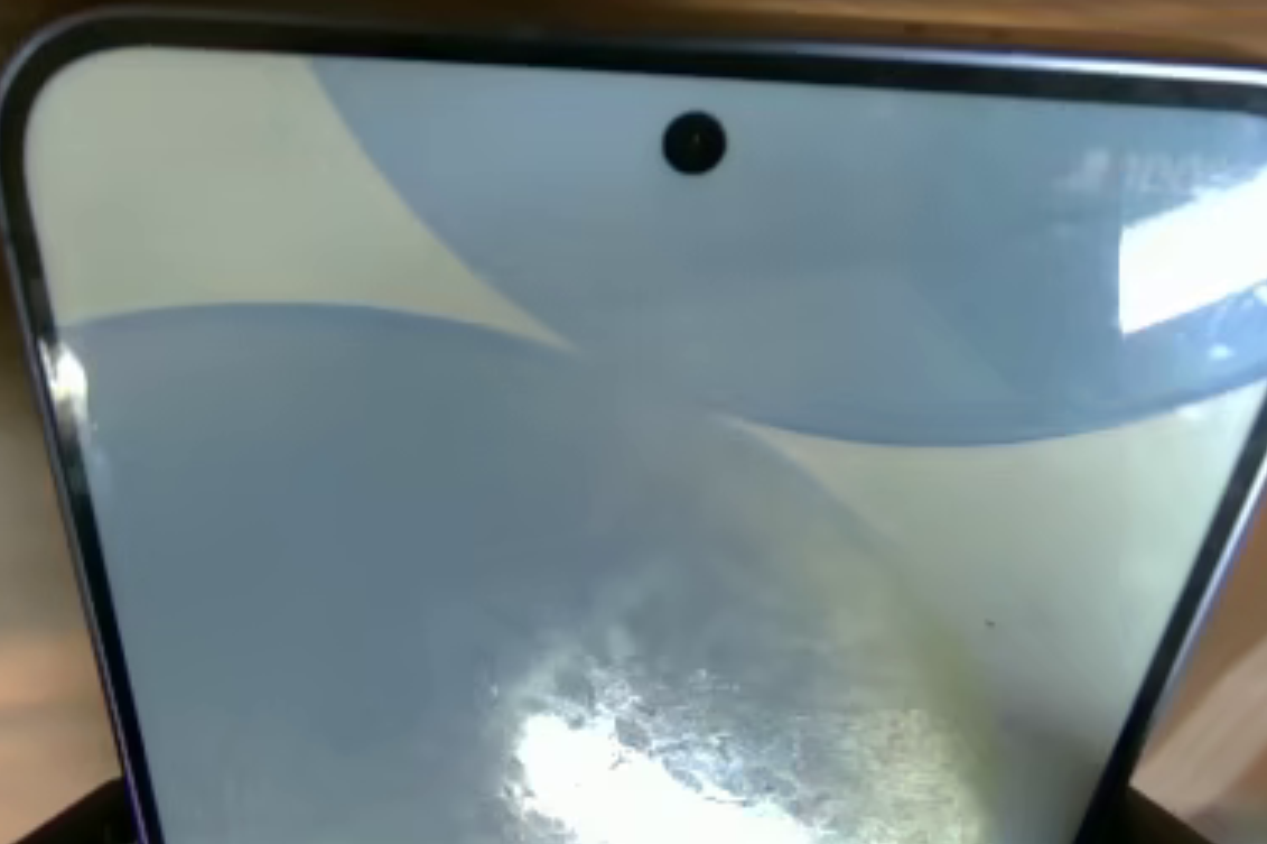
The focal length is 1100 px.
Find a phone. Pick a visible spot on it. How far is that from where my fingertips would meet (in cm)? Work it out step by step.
Where the fingertips would meet: pixel (573, 842), depth ~ 9.5 cm
Phone: pixel (667, 391), depth ~ 7.0 cm
Forward = object depth - fingertip depth = 7.0 - 9.5 = -2.5 cm
Right of the fingertips ~ 0.6 cm
Down from the fingertips ~ -3.8 cm
Straight-line distance = sqrt(forward**2 + right**2 + down**2) = sqrt((-2.5)**2 + 0.6**2 + (-3.8)**2) = 4.6 cm
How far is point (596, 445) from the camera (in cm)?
7.1
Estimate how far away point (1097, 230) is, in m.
0.07
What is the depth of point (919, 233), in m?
0.07
